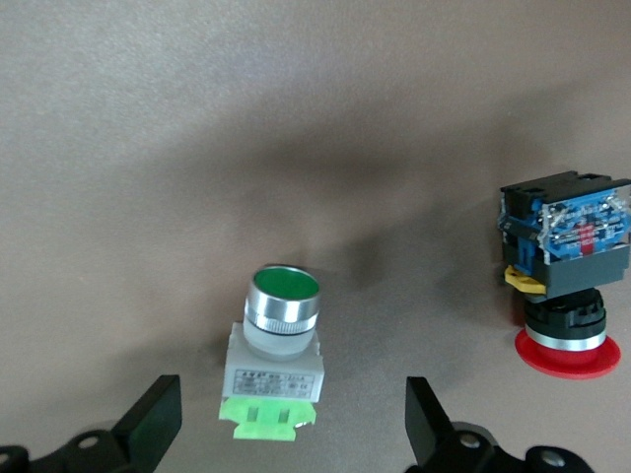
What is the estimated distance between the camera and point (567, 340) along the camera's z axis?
0.477ft

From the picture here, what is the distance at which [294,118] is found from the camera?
0.442 feet

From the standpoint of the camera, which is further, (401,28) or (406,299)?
(406,299)

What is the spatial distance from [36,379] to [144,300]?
60mm

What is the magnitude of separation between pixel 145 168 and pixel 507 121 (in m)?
0.134

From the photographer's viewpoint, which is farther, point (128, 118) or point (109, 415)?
point (109, 415)

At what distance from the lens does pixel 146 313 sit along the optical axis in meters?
0.155

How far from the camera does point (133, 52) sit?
4.77 inches

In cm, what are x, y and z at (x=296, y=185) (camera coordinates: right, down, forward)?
(-0.8, -2.1, 14.3)

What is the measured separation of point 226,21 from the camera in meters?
0.122

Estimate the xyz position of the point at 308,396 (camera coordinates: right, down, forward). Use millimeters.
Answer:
(-4, 57, 138)

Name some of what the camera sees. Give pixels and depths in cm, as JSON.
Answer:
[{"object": "white-bodied green-capped button", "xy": [277, 345], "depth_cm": 13.6}]

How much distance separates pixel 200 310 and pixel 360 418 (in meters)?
0.095

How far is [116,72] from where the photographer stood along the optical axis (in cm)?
12.2

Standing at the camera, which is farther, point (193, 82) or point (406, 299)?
point (406, 299)

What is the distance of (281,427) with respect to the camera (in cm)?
14.1

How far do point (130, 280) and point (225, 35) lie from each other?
96 mm

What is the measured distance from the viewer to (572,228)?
5.08 inches
